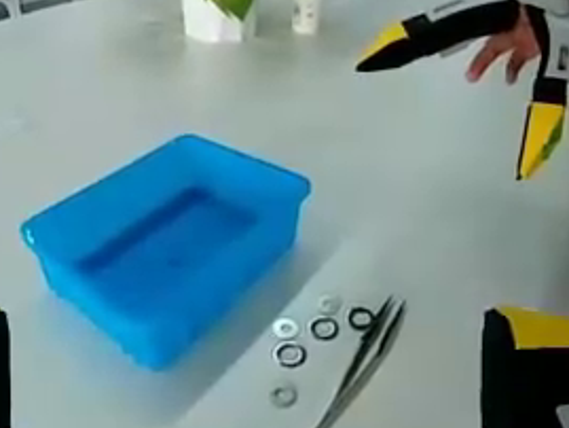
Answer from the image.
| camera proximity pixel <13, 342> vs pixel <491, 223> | Pixel <13, 342> |
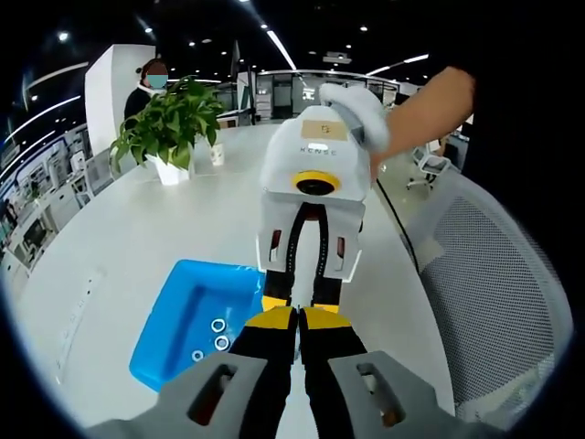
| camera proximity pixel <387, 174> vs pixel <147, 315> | Pixel <147, 315> |
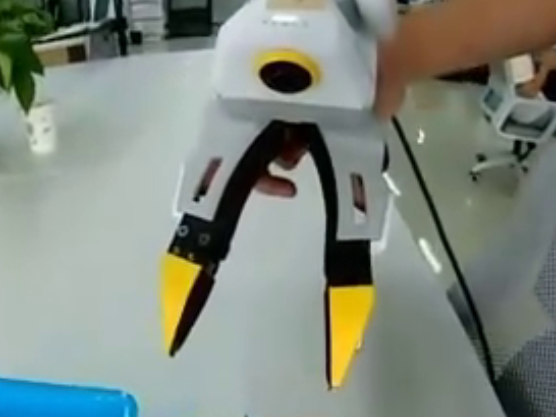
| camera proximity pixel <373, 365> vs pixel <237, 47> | Pixel <237, 47> |
